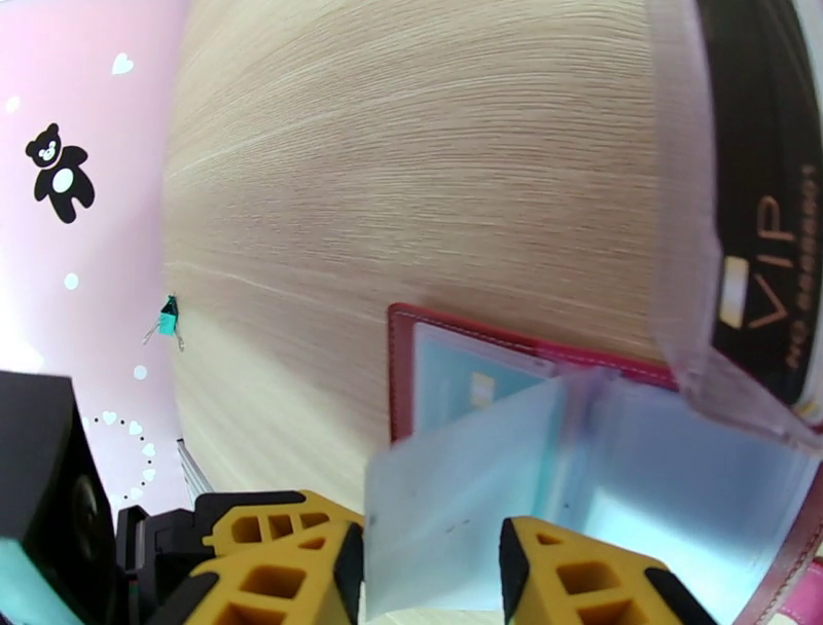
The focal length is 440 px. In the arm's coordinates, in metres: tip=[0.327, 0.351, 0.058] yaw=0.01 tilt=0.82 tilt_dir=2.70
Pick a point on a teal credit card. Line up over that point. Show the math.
Teal credit card: pixel (464, 374)
Where the gripper would land: (476, 512)
Offset right in the image ≈ -0.033 m
Offset up in the image ≈ 0.023 m
Image right, in the arm's axes = (cos(yaw), sin(yaw)) = (cos(0.01), sin(0.01)) = (1.000, 0.010)
Image up, in the arm's axes = (-sin(yaw), cos(yaw)) = (-0.010, 1.000)
Move = offset right · image right + offset up · image up = -0.033 · (1.000, 0.010) + 0.023 · (-0.010, 1.000) = (-0.033, 0.023) m
Target = tip + move = (0.327, 0.351) + (-0.033, 0.023) = (0.294, 0.374) m
Length of the move = √((-0.033)² + 0.023²) = 0.040 m
Lined up already (within 0.02 m)? 0.040 ≥ 0.02, so no
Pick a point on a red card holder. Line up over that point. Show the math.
Red card holder: pixel (404, 314)
Where the gripper would land: (476, 512)
Offset right in the image ≈ -0.061 m
Offset up in the image ≈ 0.042 m
Image right, in the arm's axes = (cos(yaw), sin(yaw)) = (cos(0.01), sin(0.01)) = (1.000, 0.010)
Image up, in the arm's axes = (-sin(yaw), cos(yaw)) = (-0.010, 1.000)
Move = offset right · image right + offset up · image up = -0.061 · (1.000, 0.010) + 0.042 · (-0.010, 1.000) = (-0.061, 0.041) m
Target = tip + move = (0.327, 0.351) + (-0.061, 0.041) = (0.266, 0.392) m
Length of the move = √((-0.061)² + 0.041²) = 0.073 m
Lined up already (within 0.02 m)? 0.073 ≥ 0.02, so no
